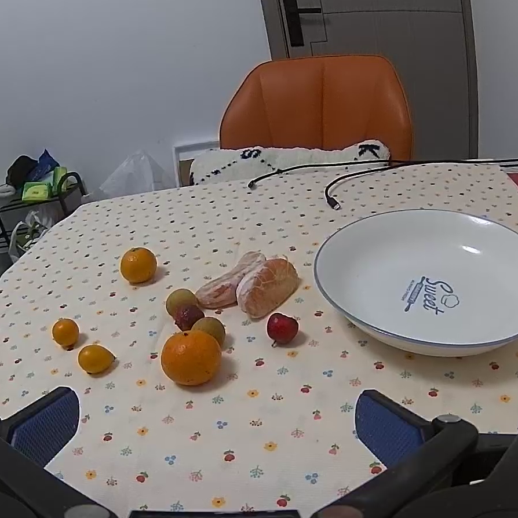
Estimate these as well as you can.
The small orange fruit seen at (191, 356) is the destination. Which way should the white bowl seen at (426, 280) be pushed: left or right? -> Left
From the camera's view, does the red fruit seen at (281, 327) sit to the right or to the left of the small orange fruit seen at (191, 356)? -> Right
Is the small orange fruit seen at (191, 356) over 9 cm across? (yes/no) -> No
